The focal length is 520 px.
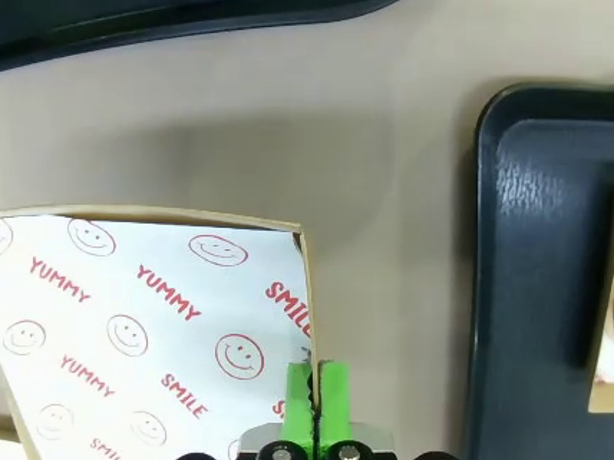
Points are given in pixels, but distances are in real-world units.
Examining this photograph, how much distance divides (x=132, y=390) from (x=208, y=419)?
2.7cm

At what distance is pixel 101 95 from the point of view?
0.933 ft

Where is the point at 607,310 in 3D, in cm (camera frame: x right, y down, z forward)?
(17.0, 4.4, 25.9)

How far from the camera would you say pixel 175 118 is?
0.284m

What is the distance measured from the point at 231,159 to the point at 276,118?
0.111 ft

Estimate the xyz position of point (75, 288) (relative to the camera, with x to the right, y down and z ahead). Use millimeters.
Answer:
(-71, 17, 149)

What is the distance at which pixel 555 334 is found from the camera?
29.6cm

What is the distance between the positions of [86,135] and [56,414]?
0.591 feet

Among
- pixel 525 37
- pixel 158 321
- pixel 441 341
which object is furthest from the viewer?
pixel 441 341

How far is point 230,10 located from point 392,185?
12.9 cm

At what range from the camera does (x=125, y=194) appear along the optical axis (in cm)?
29.6

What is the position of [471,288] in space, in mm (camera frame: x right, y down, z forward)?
(94, 33, 285)

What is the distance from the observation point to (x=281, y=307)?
0.465ft

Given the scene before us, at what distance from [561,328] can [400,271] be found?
112mm

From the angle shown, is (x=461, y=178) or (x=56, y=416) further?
(x=461, y=178)

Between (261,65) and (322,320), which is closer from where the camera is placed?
(261,65)

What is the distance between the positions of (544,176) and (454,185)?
57mm

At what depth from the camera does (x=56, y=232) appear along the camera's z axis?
0.468 ft

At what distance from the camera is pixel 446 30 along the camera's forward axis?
0.845 ft

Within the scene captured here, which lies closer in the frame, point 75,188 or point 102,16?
point 102,16

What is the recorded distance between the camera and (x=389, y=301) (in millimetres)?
297

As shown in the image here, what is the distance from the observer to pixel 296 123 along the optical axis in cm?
27.8

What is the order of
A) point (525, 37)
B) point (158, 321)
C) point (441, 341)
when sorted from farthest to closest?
point (441, 341) → point (525, 37) → point (158, 321)
